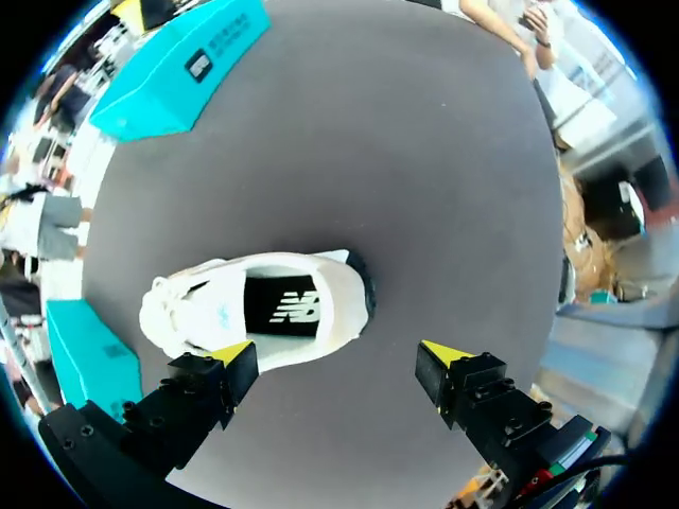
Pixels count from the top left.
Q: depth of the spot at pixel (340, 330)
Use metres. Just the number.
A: 0.134
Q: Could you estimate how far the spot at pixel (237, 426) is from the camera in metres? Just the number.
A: 0.233
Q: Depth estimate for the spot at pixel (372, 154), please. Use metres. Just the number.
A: 0.252
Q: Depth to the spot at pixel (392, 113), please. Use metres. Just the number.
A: 0.255
